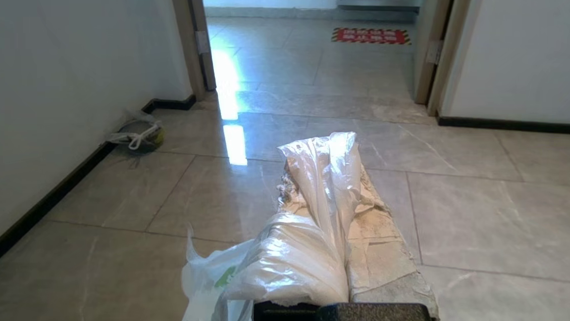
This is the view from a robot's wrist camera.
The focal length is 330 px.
[request] Which would the camera see as farther away: the baseboard @ column 37, row 212 or the surface at column 235, row 141?
[reply] surface at column 235, row 141
[request] Is the gap between the camera and the hallway @ column 477, row 216 smaller than 6.3 ft?
[reply] Yes.
[request] From where the camera stands, is the doorway @ column 310, row 49 or the surface at column 121, row 118 closer?
[reply] surface at column 121, row 118
[request] What is the depth value of the surface at column 87, row 197 (feet)? Number only.
[reply] 3.8
[request] What distance separates the surface at column 568, row 224 from the camera (feet)? Number only.
[reply] 3.2
[request] the depth at the surface at column 395, row 46 (feet)? Number only.
[reply] 8.0
[request] Okay, the surface at column 328, row 117 versus the surface at column 61, row 146: which one's closer to the camera?
[reply] surface at column 61, row 146
[request] The baseboard @ column 37, row 212 to the doorway @ column 310, row 49, how far (feet)? Number only.
[reply] 6.2
